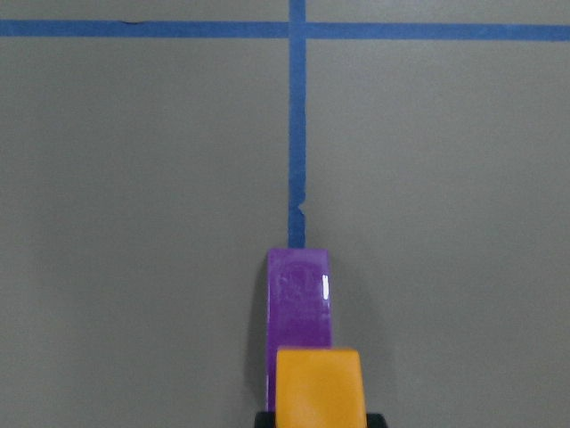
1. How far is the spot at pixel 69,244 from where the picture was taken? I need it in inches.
8.9 inches
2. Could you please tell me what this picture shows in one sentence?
An orange block sits between two dark gripper tips at the bottom edge, partly covering a purple block on a grey surface marked with blue lines.
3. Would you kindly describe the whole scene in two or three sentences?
A plain grey surface is marked with a blue line running across the top and another running down from it through the middle. Below the end of the visible vertical line is a long purple block, with an orange block overlapping its lower part. Dark tips, likely the gripper's fingers, show on either side of the orange block at the bottom edge.
